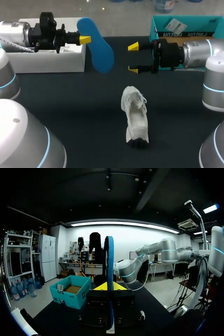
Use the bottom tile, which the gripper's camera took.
**Question:** Depth reading at point x=173, y=266? In feet, please. Just the number.
**Answer:** 9.5

**Question:** hey which is further back, the teal box located at x=71, y=290 or point x=70, y=205
**Answer:** point x=70, y=205

**Question:** Check which of point x=130, y=236 and point x=53, y=282 is farther from the camera.
**Answer:** point x=130, y=236

**Question:** hey which is further back, point x=153, y=258 or point x=120, y=196
**Answer:** point x=153, y=258

**Question:** Compute the norm of the vector from the teal box located at x=71, y=290 to point x=53, y=282. In feet, please. Just the number.
**Answer:** 8.2

**Question:** Is it more than 25 feet from the camera to point x=96, y=268? True or false?
**Answer:** False.

